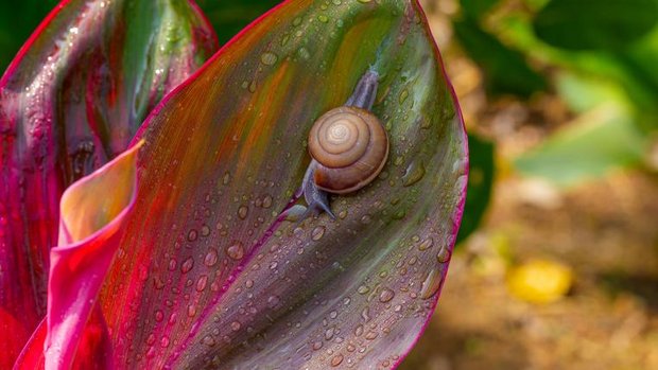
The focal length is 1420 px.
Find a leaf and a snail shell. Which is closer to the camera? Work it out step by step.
Leaf: at (587, 148), depth ~ 77.3 cm
Snail shell: at (347, 150), depth ~ 30.4 cm
Compare the depths: 30.4 < 77.3
Closer: snail shell
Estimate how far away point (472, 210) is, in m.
0.502
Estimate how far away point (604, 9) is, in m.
0.521
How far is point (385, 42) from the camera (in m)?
0.311
